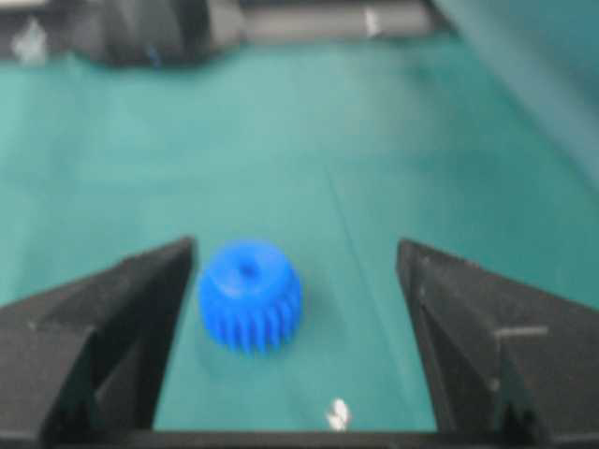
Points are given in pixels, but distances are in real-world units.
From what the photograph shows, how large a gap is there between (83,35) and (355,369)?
0.52m

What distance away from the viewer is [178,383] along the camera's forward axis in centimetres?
36.1

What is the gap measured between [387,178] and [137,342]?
0.41m

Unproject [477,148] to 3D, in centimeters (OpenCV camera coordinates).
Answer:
(16.4, -7.7, 54.9)

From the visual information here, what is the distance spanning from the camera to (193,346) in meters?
0.38

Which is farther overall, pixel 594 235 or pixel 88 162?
pixel 88 162

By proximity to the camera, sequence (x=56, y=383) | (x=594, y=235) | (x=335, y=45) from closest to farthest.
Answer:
(x=56, y=383), (x=594, y=235), (x=335, y=45)

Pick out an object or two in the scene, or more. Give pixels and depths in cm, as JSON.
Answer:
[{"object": "shaft", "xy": [339, 412], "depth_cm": 30.5}, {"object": "gear", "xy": [250, 296], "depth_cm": 35.8}]

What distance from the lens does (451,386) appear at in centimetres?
12.3

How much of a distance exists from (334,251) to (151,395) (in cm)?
32.8

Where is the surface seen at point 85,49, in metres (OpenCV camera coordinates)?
(-0.230, -0.202, 0.666)

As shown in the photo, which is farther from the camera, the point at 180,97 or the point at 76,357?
the point at 180,97

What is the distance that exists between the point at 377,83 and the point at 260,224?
9.83 inches

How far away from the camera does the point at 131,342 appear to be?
0.11 meters

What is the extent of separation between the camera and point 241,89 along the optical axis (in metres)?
0.62

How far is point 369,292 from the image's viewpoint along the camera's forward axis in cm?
41.7

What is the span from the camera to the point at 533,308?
0.11 metres

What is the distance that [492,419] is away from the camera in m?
0.12
